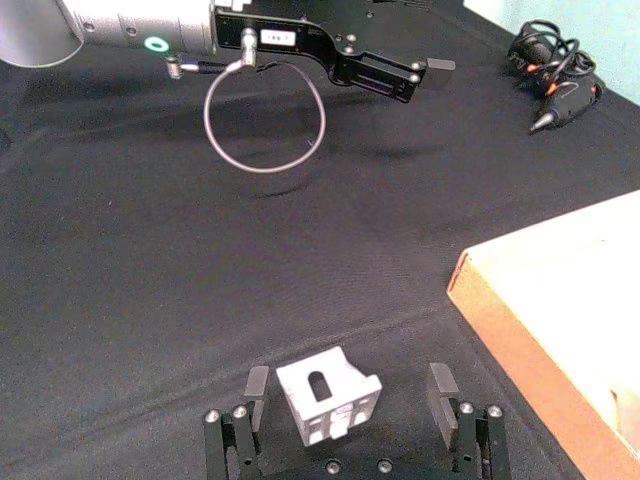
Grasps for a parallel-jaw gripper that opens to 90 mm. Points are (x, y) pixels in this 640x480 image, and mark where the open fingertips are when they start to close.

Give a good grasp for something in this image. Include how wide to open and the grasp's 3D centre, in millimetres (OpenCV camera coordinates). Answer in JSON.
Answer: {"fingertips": [[265, 414], [379, 366]], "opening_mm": 60, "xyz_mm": [3, 72, 190]}

